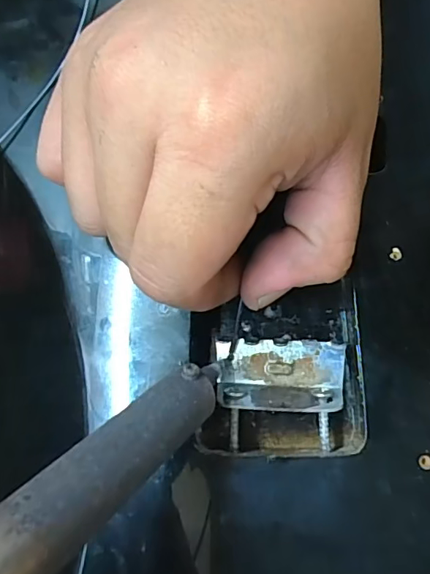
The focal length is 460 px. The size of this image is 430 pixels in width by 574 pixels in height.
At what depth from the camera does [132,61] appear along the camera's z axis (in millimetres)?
106

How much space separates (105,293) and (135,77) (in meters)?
0.09

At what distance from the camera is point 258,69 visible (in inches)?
4.01

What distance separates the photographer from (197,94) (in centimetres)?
10.0

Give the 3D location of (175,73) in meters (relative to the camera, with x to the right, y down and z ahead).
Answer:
(-0.009, -0.050, 0.102)

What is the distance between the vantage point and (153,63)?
105 mm

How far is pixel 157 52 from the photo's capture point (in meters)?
0.10

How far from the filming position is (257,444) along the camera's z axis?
0.17 m

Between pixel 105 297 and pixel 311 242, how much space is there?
0.252ft

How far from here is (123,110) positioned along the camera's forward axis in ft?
0.36

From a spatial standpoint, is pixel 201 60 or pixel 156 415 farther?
pixel 156 415

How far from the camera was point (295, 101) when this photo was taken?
10.4 cm

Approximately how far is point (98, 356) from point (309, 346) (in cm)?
7.3

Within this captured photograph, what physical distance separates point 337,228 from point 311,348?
46mm

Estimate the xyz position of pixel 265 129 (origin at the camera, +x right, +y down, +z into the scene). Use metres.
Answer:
(0.012, -0.036, 0.101)

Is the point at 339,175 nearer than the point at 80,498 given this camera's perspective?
No

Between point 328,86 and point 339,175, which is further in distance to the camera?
point 339,175

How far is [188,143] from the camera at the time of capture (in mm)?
103

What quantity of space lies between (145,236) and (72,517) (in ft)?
0.20

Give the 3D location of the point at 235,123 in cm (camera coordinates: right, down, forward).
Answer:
(0.5, -3.7, 9.9)
